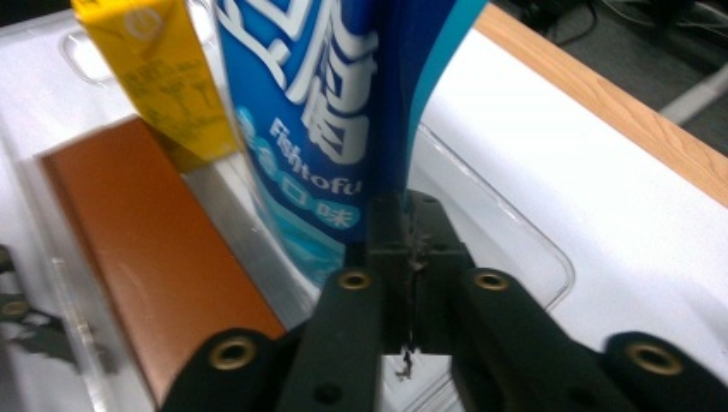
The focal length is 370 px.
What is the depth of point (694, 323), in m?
0.212
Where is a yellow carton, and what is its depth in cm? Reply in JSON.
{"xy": [139, 30], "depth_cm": 15.8}
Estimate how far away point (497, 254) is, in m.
0.228
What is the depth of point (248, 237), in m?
0.222
